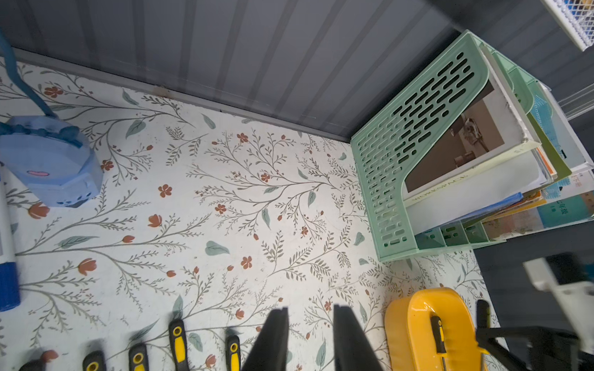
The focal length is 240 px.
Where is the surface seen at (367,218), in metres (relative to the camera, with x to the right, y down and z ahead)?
(0.142, 0.062, 0.475)

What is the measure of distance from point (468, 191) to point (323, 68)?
287mm

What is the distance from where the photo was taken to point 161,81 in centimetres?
39.7

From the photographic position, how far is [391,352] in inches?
14.82

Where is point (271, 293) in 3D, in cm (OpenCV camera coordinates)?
(-3.4, 14.0, 33.8)

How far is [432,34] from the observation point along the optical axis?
353mm

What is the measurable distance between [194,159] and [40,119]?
163mm

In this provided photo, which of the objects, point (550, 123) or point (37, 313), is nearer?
point (37, 313)

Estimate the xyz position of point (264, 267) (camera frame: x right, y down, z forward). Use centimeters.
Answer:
(-4.5, 11.0, 34.7)

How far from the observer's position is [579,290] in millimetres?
255

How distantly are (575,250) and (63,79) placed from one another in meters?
0.939

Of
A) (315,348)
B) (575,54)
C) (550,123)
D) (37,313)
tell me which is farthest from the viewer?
(575,54)

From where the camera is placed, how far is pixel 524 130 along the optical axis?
0.885 feet

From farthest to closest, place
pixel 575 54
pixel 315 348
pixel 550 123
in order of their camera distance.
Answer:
pixel 575 54 > pixel 550 123 > pixel 315 348

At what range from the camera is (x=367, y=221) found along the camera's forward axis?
47.1cm

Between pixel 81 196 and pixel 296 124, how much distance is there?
0.363m

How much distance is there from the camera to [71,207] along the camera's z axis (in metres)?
0.273

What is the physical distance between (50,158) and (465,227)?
25.33 inches

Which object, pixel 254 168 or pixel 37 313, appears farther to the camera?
pixel 254 168

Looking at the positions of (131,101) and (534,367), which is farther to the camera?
(131,101)

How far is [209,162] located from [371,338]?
36.1 cm

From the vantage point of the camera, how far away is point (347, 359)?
0.218ft

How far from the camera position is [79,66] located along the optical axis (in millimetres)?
347
